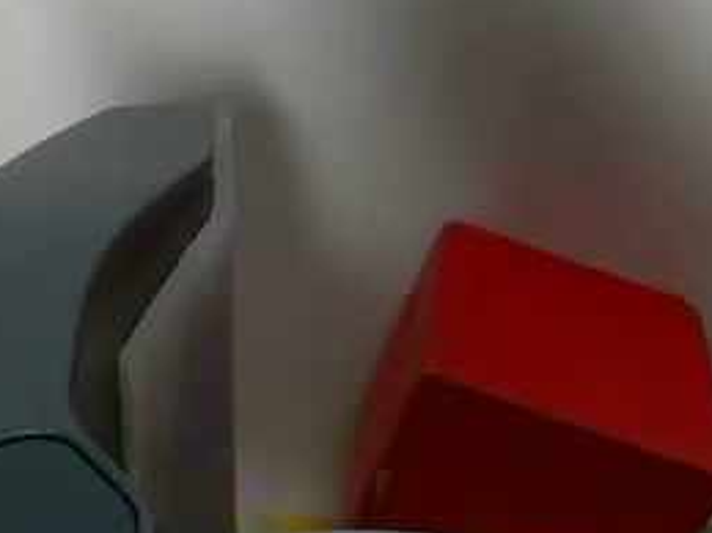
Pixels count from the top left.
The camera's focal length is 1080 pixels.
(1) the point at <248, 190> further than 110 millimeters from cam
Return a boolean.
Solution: True
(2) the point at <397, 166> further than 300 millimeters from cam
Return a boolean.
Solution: False
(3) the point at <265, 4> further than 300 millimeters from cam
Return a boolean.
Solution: False
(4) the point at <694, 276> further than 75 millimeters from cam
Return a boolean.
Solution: True
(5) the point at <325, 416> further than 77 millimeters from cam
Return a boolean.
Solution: True
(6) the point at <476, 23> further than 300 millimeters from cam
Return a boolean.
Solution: False
